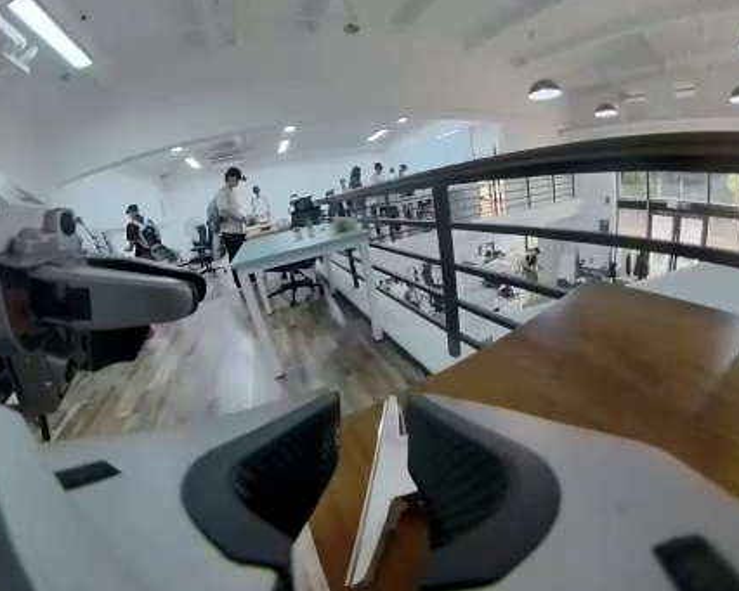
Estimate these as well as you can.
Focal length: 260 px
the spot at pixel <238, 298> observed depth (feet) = 11.0
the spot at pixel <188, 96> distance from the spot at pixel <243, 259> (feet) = 10.4
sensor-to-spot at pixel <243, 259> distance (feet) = 4.5
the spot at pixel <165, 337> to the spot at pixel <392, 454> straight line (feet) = 10.6
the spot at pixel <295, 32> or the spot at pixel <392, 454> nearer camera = spot at pixel <392, 454>
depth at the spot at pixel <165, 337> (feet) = 8.2
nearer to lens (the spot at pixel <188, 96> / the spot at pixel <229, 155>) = spot at pixel <188, 96>
